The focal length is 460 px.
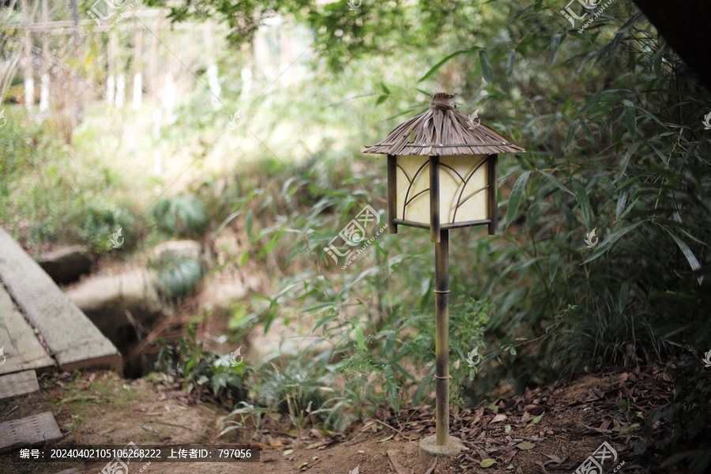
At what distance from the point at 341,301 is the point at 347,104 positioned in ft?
9.06

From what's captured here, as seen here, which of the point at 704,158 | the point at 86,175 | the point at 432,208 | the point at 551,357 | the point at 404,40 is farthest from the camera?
the point at 86,175

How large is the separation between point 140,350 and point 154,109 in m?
2.75

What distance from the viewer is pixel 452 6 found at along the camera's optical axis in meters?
2.87

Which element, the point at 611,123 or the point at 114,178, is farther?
the point at 114,178

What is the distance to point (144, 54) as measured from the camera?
480 cm

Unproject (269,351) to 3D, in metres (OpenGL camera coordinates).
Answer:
(-0.63, -0.84, -3.36)

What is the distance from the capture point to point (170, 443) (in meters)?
1.71

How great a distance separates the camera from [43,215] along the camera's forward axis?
303 centimetres

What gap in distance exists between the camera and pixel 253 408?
6.01 feet

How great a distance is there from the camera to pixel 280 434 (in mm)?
1979

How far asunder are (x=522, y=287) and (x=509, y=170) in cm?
59

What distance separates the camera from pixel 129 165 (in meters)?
4.40

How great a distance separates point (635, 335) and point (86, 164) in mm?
4046

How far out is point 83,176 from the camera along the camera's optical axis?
3.70 m

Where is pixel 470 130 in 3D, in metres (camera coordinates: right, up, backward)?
(0.35, 0.32, -1.40)

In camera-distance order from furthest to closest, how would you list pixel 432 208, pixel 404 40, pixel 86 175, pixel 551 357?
pixel 86 175 → pixel 404 40 → pixel 551 357 → pixel 432 208

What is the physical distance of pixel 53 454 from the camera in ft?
5.04

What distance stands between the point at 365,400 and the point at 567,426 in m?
0.83

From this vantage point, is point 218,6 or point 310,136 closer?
point 218,6

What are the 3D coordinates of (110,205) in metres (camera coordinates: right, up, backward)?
(-2.00, 0.25, -3.73)

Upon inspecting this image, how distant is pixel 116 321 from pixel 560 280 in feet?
10.0

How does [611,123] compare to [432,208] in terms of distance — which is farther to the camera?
[611,123]
